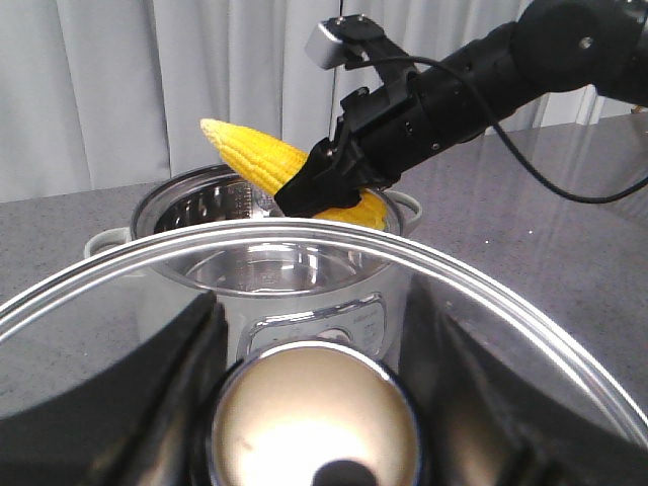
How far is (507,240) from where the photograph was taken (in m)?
0.690

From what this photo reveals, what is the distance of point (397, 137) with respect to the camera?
34.2 centimetres

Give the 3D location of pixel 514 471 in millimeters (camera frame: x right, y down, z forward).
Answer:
(26, 34, 68)

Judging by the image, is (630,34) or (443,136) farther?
(443,136)

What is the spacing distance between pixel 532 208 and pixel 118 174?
2.093 ft

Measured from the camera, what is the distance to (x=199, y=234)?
179mm

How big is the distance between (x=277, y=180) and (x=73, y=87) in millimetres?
415

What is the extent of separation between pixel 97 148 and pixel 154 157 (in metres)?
0.081

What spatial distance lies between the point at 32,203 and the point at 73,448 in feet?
2.469

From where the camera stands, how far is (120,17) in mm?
655

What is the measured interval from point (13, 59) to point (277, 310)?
520 millimetres

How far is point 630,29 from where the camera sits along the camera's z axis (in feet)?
0.870

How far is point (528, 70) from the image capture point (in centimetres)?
29.2

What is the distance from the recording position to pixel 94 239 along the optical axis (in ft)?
1.345

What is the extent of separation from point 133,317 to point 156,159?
329 millimetres

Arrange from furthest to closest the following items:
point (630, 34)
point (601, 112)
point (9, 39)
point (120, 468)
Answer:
point (601, 112), point (9, 39), point (630, 34), point (120, 468)

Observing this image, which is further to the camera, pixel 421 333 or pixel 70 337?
pixel 70 337

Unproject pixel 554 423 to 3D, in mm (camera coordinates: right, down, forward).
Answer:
(32, 29, 70)

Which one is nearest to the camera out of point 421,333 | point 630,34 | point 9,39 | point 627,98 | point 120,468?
point 120,468

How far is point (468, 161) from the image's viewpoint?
37.13 inches

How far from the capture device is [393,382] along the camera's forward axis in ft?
0.314

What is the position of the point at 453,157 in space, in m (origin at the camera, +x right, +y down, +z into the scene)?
(0.246, -0.121, 0.954)

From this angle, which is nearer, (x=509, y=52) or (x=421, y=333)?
(x=421, y=333)
